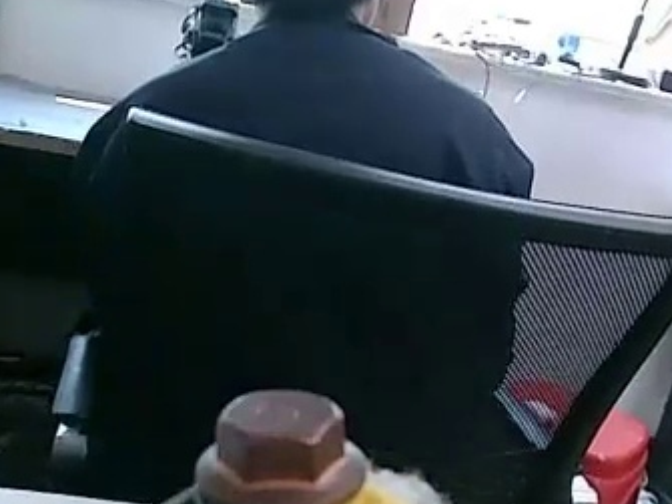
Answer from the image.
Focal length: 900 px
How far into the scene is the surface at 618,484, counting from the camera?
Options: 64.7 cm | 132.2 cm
132.2 cm
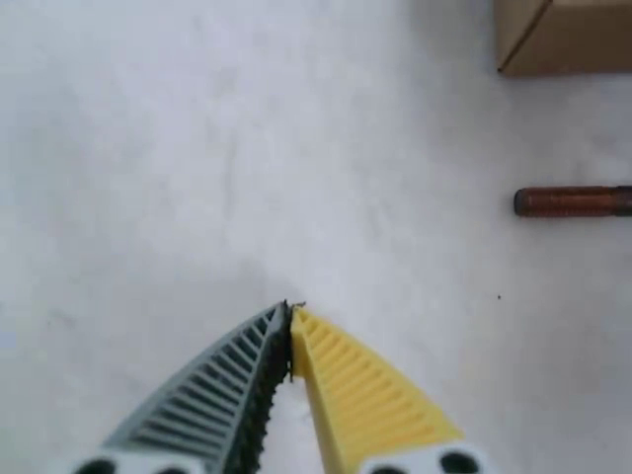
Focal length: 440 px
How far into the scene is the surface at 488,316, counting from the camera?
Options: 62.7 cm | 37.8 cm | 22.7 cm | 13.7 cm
13.7 cm
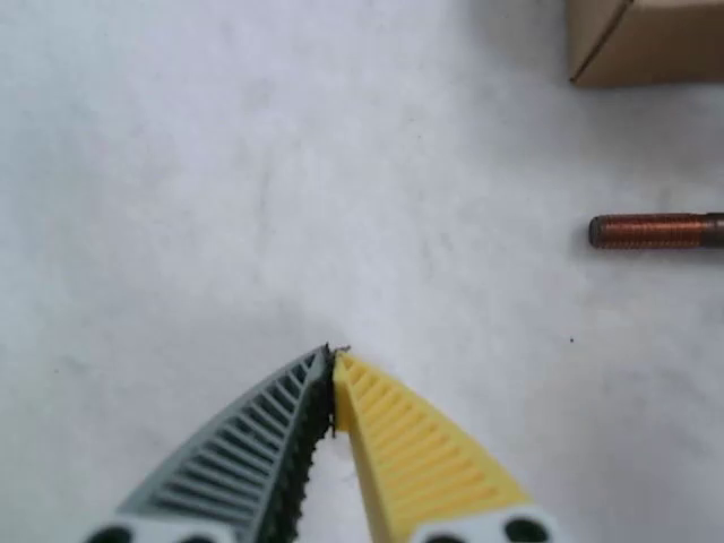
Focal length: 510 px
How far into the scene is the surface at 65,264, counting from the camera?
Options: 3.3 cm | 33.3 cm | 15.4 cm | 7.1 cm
15.4 cm
